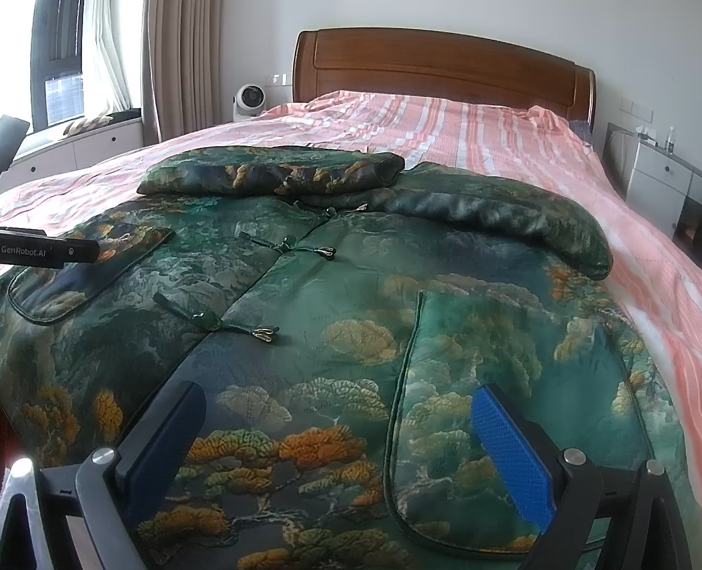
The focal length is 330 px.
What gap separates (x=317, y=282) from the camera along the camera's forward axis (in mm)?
217

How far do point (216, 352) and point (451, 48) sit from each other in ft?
6.42

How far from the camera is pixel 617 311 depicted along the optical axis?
21.0 cm

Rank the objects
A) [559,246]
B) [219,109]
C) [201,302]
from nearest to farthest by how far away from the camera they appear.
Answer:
[201,302] < [559,246] < [219,109]

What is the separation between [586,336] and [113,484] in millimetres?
252

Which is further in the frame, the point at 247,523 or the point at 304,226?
the point at 304,226

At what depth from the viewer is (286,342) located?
0.17m

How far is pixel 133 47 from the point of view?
1419 millimetres

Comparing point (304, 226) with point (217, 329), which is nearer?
point (217, 329)

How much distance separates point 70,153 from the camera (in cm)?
131.1

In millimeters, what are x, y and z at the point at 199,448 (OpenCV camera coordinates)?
(-63, 70, 118)

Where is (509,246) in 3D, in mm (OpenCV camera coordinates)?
(146, -35, 280)

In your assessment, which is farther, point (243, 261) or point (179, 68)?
point (179, 68)

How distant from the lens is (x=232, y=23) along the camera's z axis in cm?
171.8

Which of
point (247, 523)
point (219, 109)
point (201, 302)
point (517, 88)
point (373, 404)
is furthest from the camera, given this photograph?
point (219, 109)

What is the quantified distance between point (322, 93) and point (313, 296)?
6.391 ft

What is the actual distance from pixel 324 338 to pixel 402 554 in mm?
115

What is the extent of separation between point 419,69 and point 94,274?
6.163 feet

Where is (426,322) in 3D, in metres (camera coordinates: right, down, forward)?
(0.044, 0.021, 0.189)

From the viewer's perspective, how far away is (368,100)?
1496mm

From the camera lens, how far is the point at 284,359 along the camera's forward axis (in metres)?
0.16

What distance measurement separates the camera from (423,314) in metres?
0.20

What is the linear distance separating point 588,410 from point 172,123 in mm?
2327
